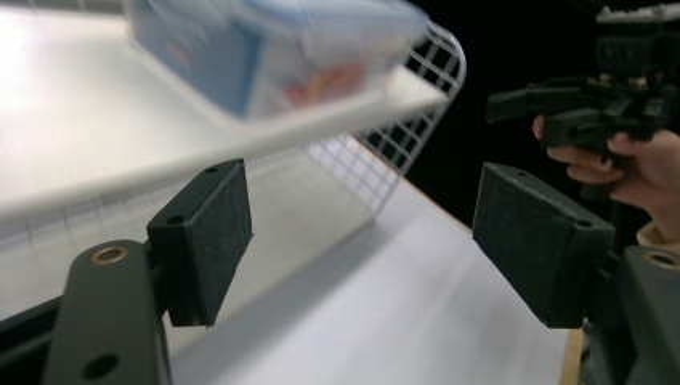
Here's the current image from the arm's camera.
depth of point column 571, row 289
Reply in plain English. The photo places point column 571, row 289 at a depth of 7.5 cm.
Given point column 651, row 161 and point column 183, row 260, return the one closer to the camera. Reply in plain English. Between point column 651, row 161 and point column 183, row 260, the lens is nearest to point column 183, row 260.
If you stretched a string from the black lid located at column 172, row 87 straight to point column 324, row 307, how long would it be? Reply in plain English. I can't spot any black lid.
